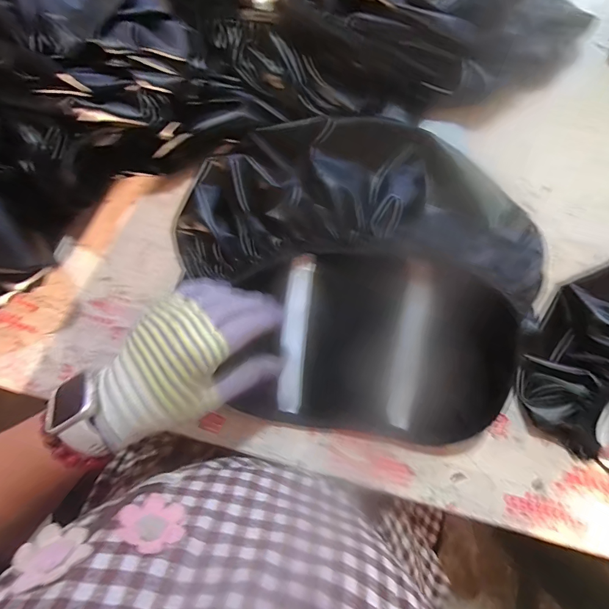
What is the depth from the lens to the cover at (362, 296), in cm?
39.2
